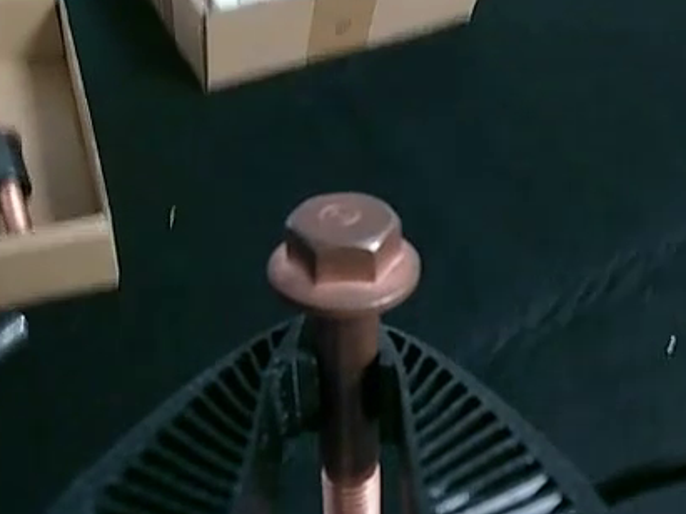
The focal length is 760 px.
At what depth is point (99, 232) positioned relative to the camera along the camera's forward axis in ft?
0.92

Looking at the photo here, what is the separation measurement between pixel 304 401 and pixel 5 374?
198mm

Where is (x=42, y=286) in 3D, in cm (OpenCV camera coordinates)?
(-11.2, 1.1, 29.3)

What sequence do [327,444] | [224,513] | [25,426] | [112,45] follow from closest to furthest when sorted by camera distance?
[224,513]
[327,444]
[25,426]
[112,45]

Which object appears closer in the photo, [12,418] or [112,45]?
[12,418]

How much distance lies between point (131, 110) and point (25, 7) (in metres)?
0.06

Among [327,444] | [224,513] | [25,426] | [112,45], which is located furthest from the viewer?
[112,45]

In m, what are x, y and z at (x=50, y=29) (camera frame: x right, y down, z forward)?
(-0.134, -0.105, 0.355)

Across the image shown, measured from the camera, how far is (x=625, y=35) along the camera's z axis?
47.2 centimetres

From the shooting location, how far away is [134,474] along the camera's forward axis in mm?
95

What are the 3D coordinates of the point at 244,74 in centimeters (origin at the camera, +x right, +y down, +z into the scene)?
(-4.9, -9.1, 38.0)

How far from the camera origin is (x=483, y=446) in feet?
0.32

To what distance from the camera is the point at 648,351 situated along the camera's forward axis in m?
0.34

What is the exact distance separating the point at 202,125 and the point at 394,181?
0.10 meters

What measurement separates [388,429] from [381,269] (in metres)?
0.03

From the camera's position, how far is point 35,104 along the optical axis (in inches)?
13.72

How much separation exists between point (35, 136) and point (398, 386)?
0.28m

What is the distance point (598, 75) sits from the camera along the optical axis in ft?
1.46

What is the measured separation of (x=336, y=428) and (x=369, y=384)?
0.01 meters

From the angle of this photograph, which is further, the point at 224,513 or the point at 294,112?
the point at 294,112

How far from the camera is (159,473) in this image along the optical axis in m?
0.09

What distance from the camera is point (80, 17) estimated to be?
0.38 meters
